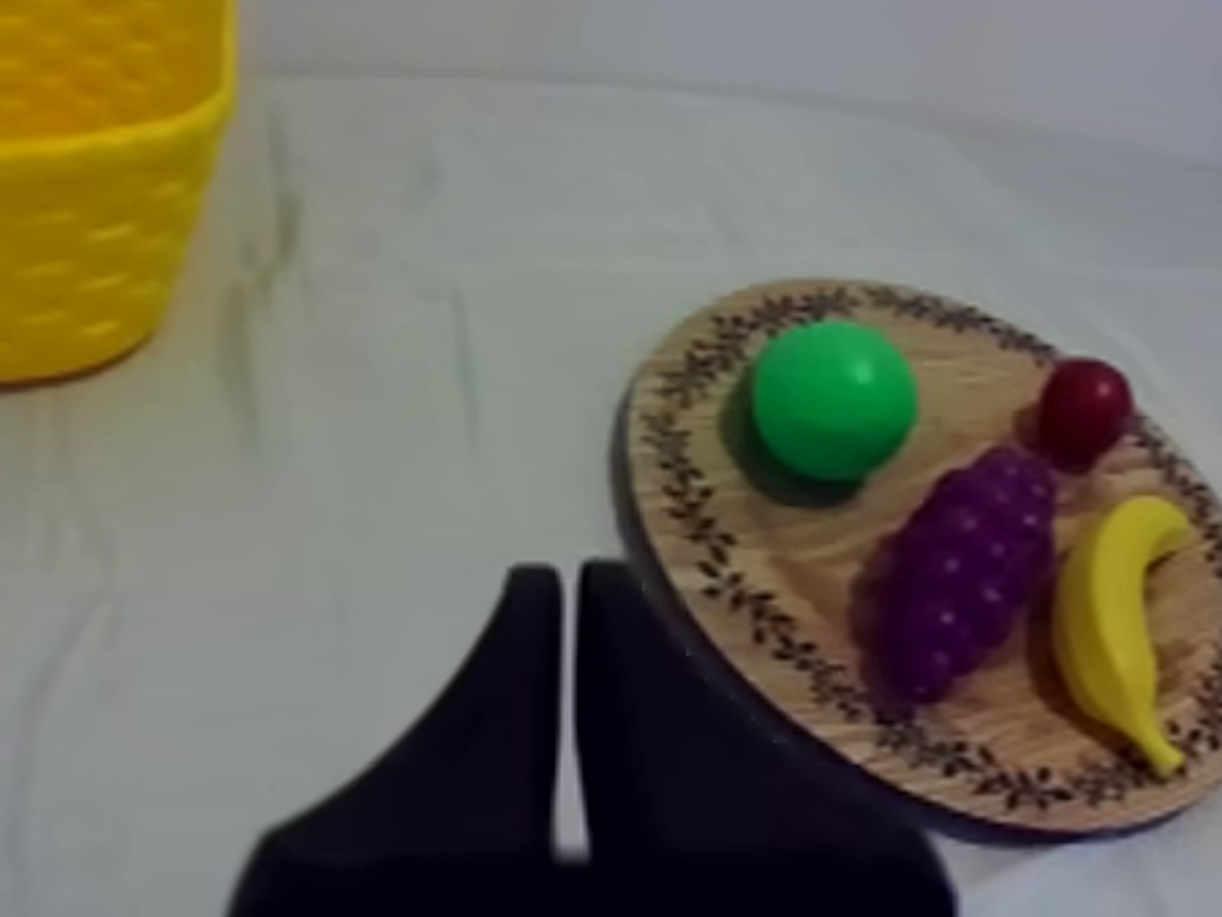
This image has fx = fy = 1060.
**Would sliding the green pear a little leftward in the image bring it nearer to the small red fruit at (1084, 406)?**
No

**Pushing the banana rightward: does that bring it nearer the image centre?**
No

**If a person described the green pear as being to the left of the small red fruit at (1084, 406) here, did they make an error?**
No

